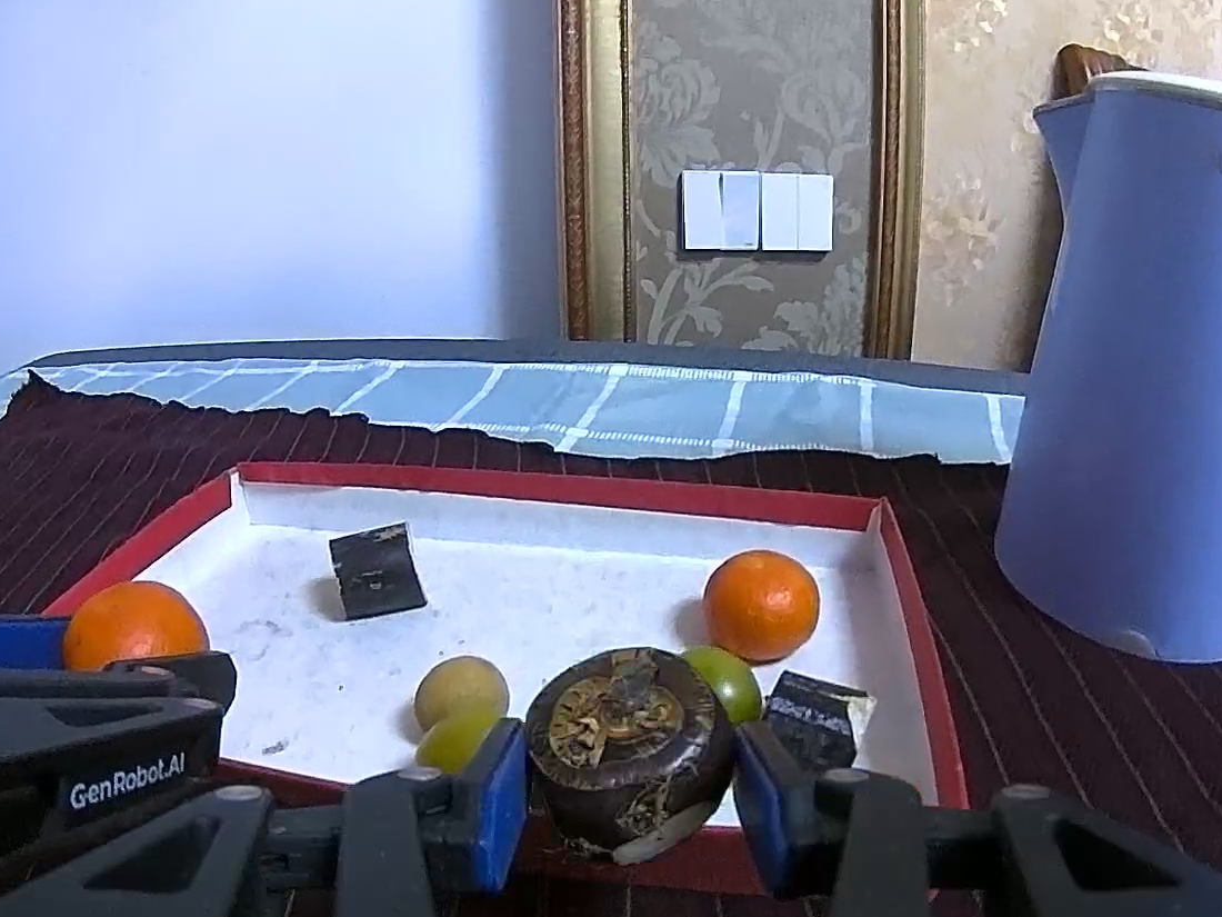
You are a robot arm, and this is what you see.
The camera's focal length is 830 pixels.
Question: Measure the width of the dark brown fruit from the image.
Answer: 1.3 inches.

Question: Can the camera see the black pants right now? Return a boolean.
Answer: False

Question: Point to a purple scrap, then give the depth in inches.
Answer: I don't see the purple scrap anywhere in the frame.

